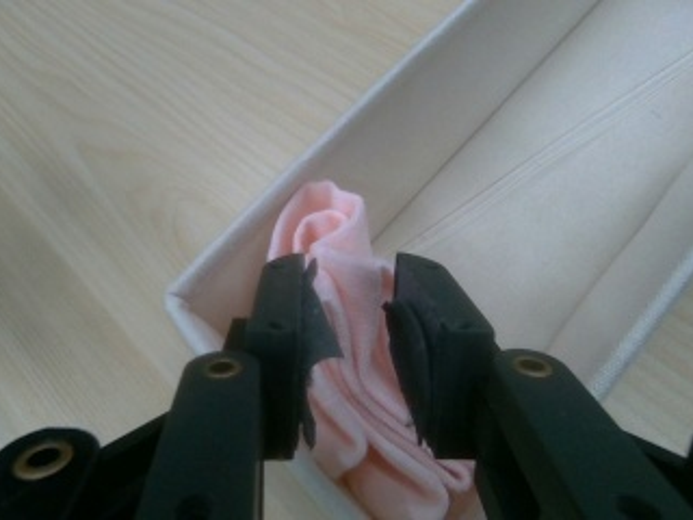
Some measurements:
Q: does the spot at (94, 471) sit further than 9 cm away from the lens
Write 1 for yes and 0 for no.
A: 0
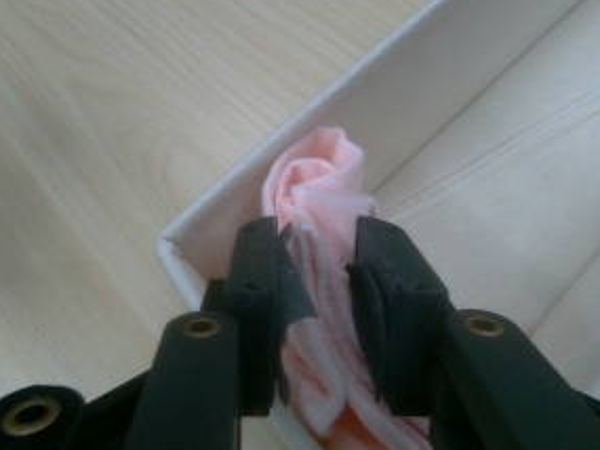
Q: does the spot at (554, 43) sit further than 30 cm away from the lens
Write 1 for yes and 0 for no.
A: 0
